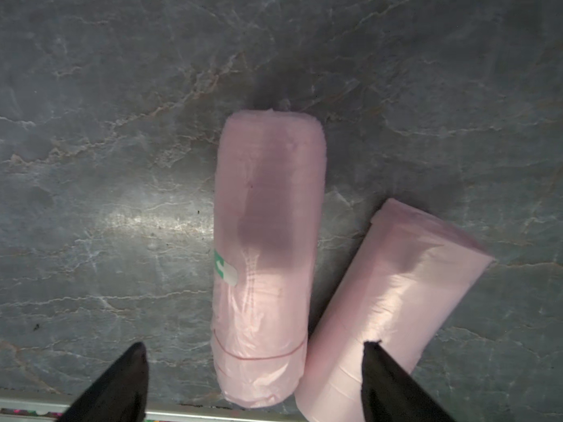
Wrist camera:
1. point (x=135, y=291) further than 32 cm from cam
Nope
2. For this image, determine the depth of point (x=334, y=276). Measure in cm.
The distance from the camera to point (x=334, y=276) is 17.6 cm.
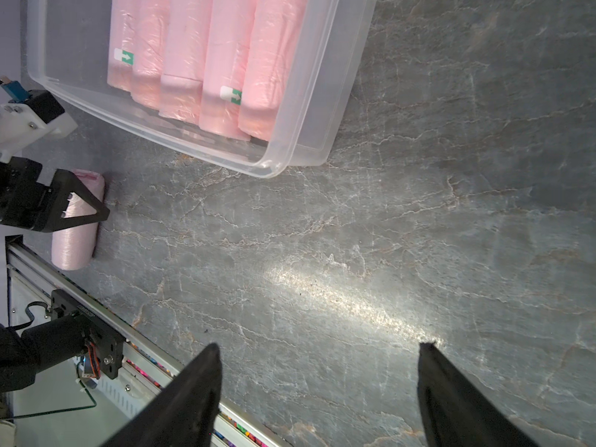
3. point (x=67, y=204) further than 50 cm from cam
Nope
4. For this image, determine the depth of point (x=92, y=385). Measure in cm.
The distance from the camera to point (x=92, y=385) is 45.4 cm.
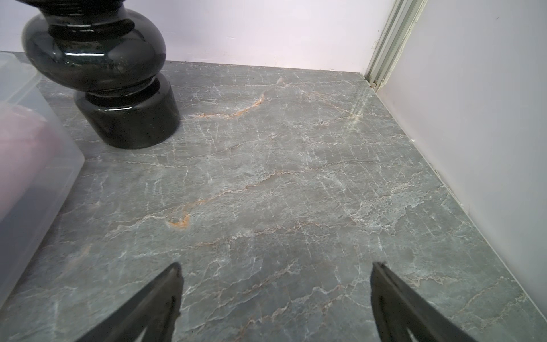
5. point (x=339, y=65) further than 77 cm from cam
Nope
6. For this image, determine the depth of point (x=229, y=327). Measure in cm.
The distance from the camera to point (x=229, y=327) is 13.4 cm.
